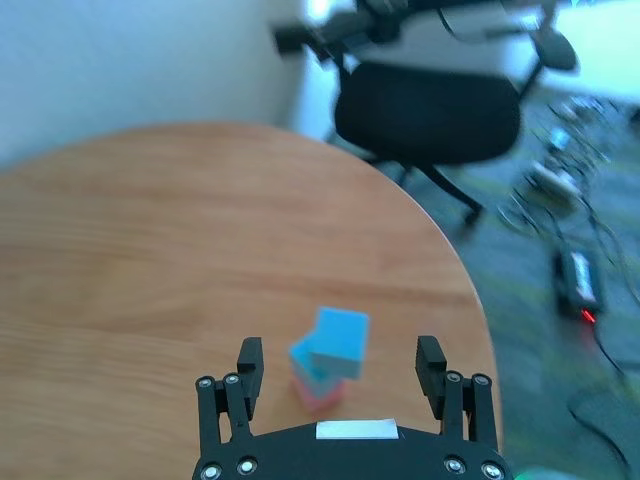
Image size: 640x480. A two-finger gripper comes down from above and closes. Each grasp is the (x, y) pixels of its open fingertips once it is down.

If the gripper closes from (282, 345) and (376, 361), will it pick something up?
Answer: Yes

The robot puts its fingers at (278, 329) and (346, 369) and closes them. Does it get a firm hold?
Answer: No

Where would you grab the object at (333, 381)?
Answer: [[278, 353], [380, 357]]

